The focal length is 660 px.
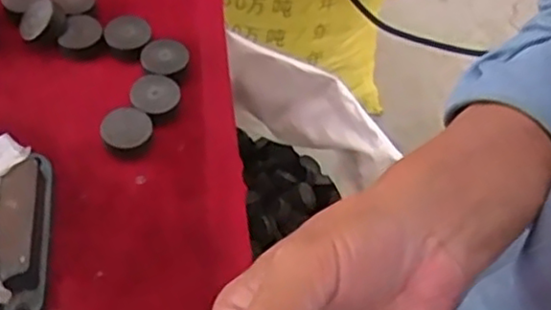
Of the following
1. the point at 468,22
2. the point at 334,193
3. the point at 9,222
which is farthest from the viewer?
the point at 468,22

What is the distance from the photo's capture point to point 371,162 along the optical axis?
2.207 ft

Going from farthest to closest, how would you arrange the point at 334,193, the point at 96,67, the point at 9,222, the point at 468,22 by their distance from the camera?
the point at 468,22 > the point at 334,193 > the point at 96,67 > the point at 9,222

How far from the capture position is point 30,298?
34.2 centimetres

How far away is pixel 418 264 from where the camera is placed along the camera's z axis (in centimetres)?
26.8

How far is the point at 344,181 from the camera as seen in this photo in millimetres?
738

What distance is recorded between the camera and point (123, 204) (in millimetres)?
399

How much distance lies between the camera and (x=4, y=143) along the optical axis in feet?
1.237

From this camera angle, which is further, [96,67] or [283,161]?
[283,161]

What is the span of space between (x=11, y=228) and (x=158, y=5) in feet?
0.718

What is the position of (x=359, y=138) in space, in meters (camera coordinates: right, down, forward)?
(0.081, -0.015, 0.681)

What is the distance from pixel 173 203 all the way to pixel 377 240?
17.6cm

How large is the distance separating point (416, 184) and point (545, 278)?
0.086m

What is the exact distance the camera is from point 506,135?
0.338m

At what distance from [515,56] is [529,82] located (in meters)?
0.022

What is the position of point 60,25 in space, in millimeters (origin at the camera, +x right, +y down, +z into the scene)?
(-152, -91, 460)

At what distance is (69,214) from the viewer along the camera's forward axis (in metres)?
0.391

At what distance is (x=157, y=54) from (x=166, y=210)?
121 mm

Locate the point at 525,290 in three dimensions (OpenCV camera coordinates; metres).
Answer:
(0.122, 0.068, 0.340)

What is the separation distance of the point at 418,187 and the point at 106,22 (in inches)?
10.98

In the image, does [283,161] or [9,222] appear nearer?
[9,222]

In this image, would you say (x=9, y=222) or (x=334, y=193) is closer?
(x=9, y=222)

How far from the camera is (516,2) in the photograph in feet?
5.724
